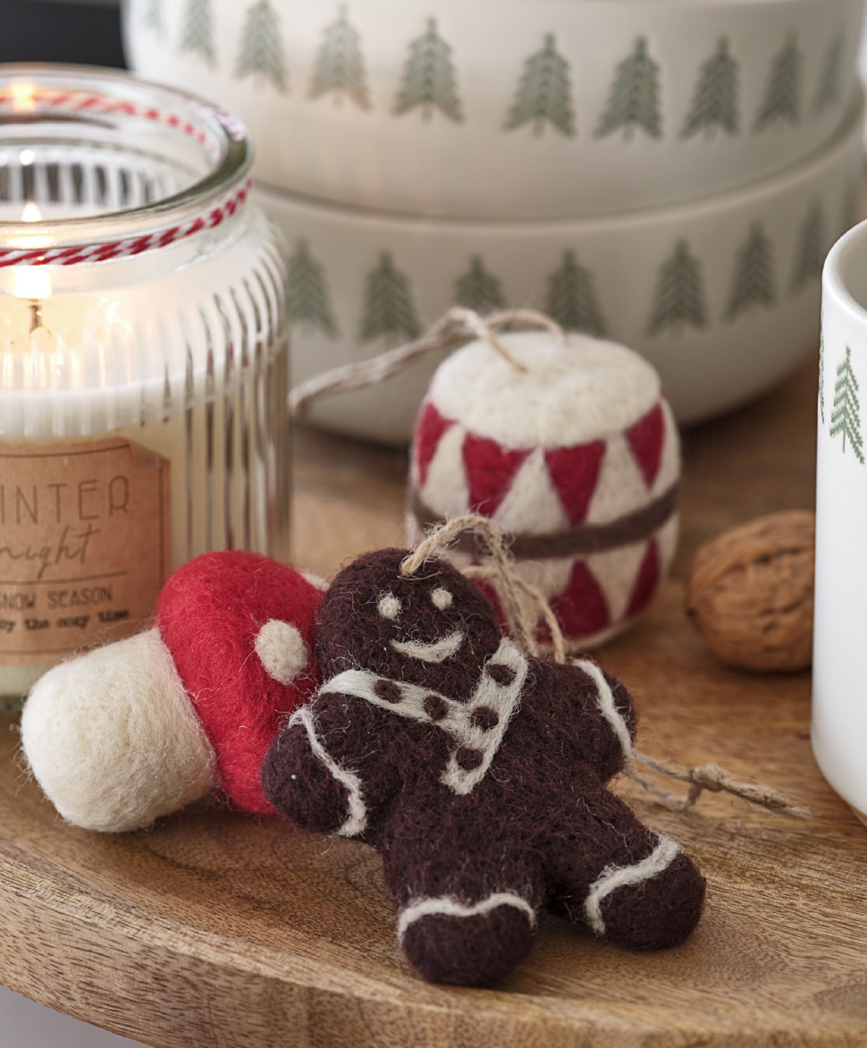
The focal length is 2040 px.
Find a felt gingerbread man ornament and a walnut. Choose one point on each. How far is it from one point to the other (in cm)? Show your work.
Felt gingerbread man ornament: pixel (474, 775), depth ≈ 36.0 cm
Walnut: pixel (757, 591), depth ≈ 43.8 cm
Offset in the image plane ≈ 6.9 cm
Depth offset = 43.8 − 36.0 = 7.8 cm
Straight-line distance = √(offset in the image plane² + depth offset²) = √(6.9² + 7.8²) = 10.4 cm
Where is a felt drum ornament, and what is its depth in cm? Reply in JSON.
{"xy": [556, 471], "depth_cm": 42.0}
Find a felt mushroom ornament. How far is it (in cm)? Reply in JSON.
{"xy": [178, 698], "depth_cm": 37.2}
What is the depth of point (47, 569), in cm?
40.3
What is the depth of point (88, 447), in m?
0.397
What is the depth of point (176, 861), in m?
0.383
